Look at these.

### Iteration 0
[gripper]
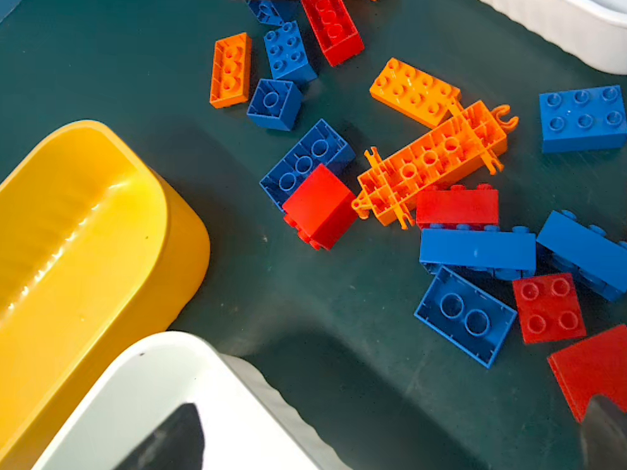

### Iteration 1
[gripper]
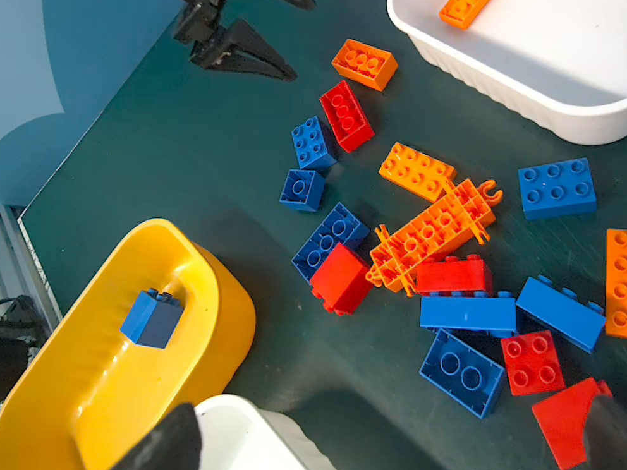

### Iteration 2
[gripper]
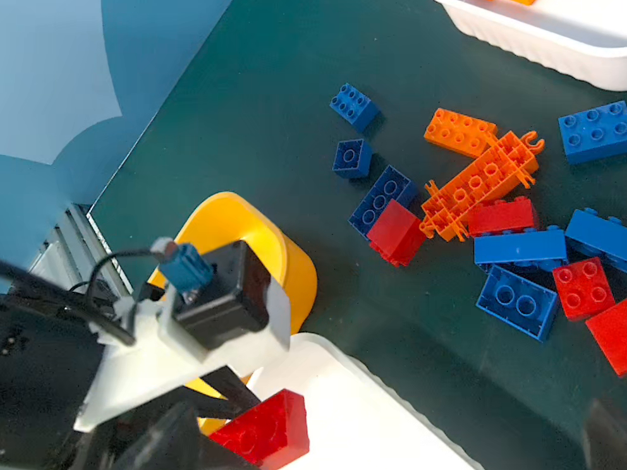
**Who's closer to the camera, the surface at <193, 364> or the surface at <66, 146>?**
The surface at <193, 364>.

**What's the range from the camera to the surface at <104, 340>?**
Around 22.2cm.

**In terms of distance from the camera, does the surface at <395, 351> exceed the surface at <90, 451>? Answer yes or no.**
Yes.

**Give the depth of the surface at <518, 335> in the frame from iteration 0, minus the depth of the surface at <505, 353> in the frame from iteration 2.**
-6.5cm.

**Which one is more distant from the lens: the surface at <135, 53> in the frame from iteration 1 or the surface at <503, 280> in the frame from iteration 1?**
The surface at <135, 53> in the frame from iteration 1.

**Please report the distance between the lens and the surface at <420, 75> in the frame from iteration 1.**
Around 39.5cm.

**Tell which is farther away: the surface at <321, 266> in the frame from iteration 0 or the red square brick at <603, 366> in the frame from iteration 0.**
The surface at <321, 266> in the frame from iteration 0.

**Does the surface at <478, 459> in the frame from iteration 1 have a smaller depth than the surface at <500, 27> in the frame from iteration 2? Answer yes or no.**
Yes.

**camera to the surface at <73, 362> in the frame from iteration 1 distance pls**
Around 47.1cm.

